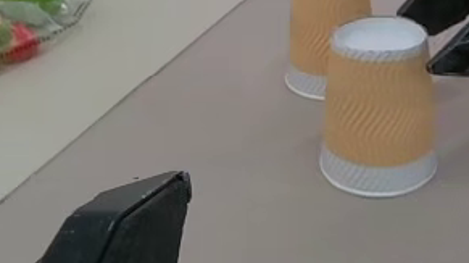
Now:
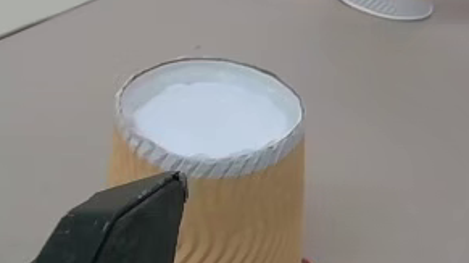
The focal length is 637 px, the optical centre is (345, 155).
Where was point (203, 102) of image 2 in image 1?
out of view
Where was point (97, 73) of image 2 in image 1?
hidden
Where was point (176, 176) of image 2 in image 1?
on the gripper
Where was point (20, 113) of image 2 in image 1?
out of view
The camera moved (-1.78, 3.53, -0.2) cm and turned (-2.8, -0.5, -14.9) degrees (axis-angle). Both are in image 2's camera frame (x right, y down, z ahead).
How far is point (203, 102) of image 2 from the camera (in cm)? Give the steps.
Same point in image 1: out of view, so can't triangulate
Estimated depth: about 18.5 cm
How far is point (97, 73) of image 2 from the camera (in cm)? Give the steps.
Same point in image 1: hidden, so can't triangulate
Estimated depth: about 32.9 cm
